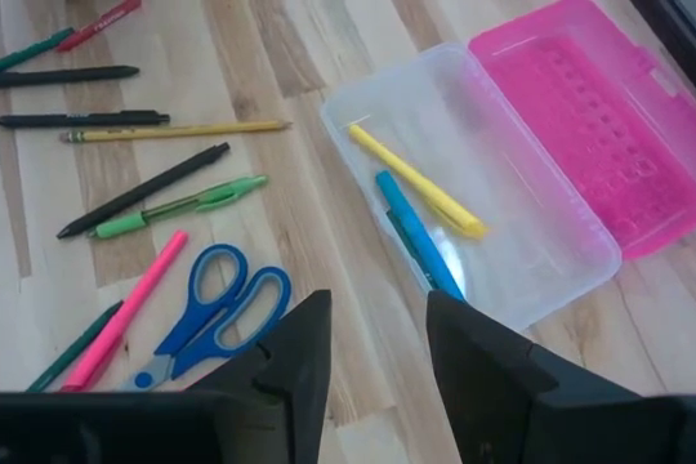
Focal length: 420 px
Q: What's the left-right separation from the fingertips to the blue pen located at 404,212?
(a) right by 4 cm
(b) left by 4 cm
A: a
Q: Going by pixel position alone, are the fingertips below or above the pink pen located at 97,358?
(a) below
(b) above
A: b
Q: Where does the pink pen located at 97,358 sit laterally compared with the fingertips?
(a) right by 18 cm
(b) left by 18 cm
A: b
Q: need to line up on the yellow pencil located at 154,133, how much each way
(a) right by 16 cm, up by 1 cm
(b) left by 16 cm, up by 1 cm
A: b
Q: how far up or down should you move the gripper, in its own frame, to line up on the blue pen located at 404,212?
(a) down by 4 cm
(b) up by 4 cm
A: a
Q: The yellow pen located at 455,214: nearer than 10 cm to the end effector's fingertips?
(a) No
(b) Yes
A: a
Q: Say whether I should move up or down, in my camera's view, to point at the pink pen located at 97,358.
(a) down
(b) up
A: a
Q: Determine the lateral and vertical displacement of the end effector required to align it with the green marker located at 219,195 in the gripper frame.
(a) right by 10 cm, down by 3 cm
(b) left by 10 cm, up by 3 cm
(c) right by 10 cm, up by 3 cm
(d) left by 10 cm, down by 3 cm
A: d
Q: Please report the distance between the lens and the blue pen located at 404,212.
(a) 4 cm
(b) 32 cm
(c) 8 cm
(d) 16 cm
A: b
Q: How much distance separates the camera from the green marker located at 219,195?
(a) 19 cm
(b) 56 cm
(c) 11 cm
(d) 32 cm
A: d
